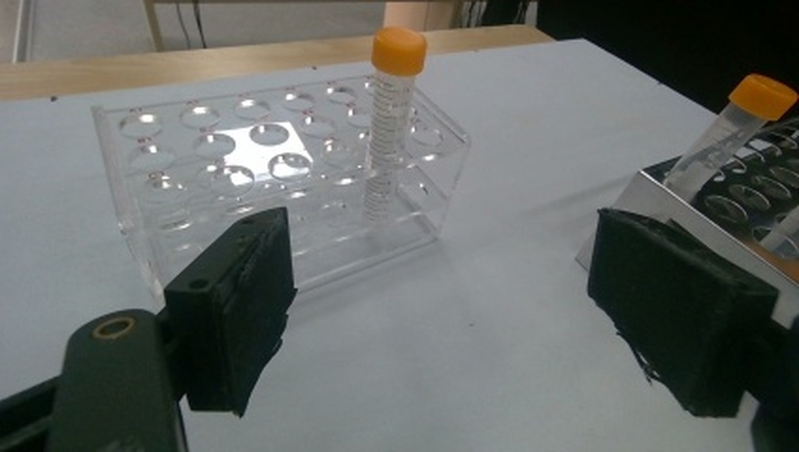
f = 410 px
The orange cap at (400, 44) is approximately 1.9cm in width.
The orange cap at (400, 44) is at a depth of 15.2cm.
